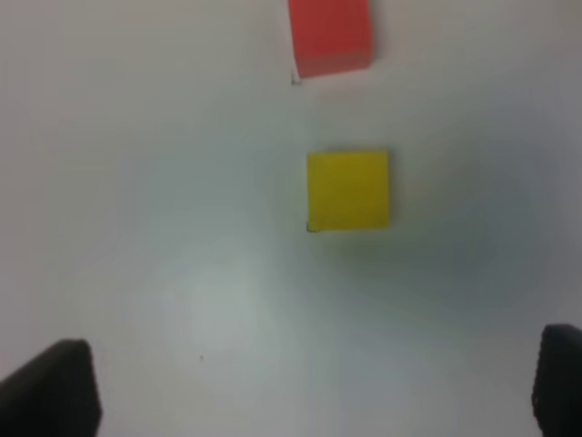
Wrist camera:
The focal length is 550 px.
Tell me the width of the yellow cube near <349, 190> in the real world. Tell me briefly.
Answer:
Around 41 mm across.
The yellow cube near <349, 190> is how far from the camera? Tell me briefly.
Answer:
Maybe 273 mm.
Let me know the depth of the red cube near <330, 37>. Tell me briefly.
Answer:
Estimated at 276 mm.
